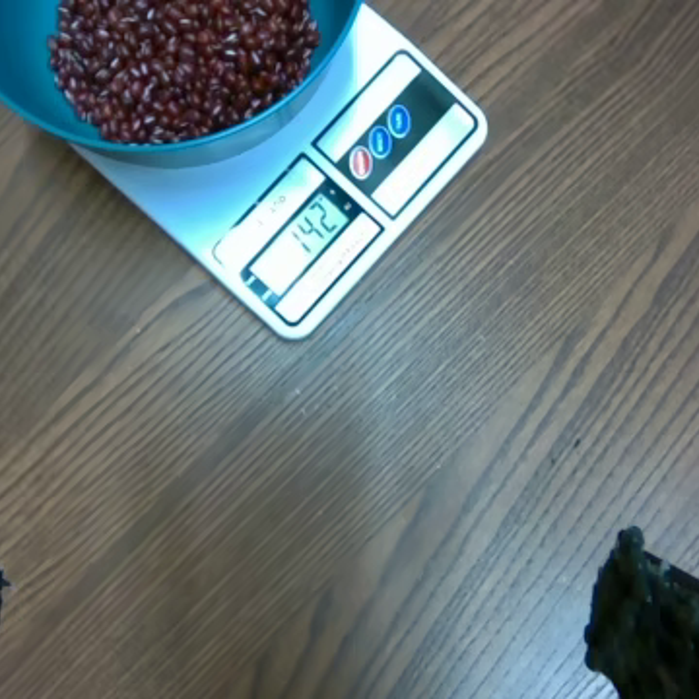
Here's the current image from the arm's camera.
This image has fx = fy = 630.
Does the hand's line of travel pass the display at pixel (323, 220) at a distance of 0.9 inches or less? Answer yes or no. Yes
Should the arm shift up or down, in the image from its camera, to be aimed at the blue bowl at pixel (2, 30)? Up
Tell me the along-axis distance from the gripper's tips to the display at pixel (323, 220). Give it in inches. Roughly 9.4 inches
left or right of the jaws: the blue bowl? Left
